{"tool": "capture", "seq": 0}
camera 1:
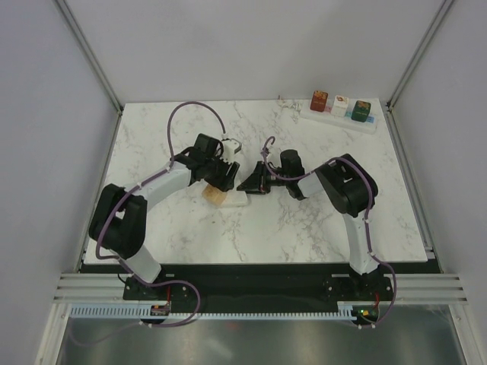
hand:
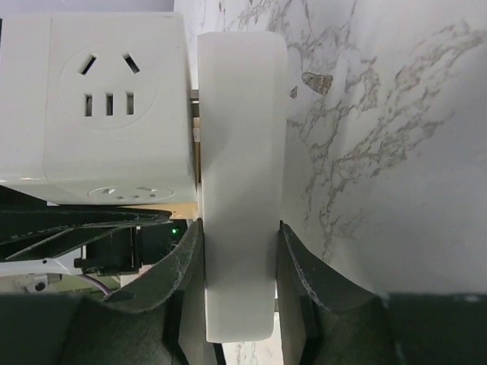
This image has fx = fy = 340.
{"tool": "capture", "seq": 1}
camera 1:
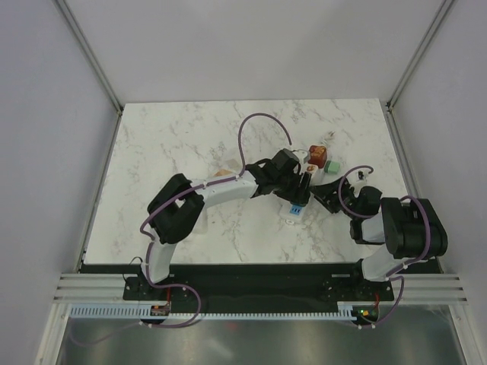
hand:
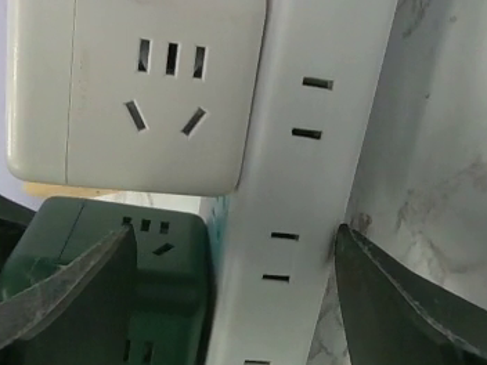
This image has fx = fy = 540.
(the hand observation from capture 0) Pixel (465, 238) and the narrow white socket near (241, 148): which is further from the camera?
Comparing how far pixel (465, 238) and the narrow white socket near (241, 148) are from the camera, the farther is the narrow white socket near (241, 148).
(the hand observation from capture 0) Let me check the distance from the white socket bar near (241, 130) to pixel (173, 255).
The white socket bar near (241, 130) and pixel (173, 255) are 4.5cm apart.
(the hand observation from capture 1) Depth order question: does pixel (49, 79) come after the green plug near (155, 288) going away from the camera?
no
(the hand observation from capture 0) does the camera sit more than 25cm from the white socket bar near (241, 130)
no
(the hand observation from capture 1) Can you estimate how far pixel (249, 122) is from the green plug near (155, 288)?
Pixel (249, 122) lies at a distance from the green plug near (155, 288) of about 5.3cm.
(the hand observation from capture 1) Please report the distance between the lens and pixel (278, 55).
Pixel (278, 55) lies at roughly 12.3cm from the camera.
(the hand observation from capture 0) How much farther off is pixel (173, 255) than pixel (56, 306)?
Pixel (173, 255) sits deeper in the scene than pixel (56, 306), by 7.1cm.
